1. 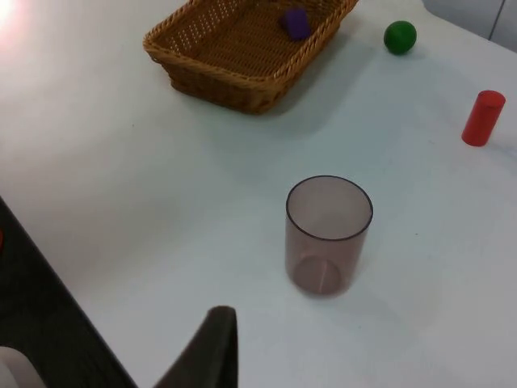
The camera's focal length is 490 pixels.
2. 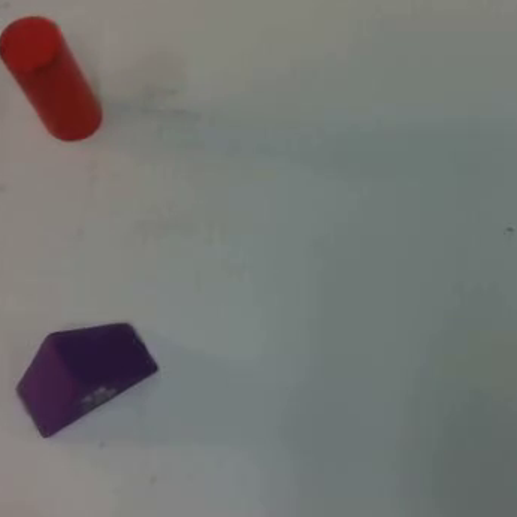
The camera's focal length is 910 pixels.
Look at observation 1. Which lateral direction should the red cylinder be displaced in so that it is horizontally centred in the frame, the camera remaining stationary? left
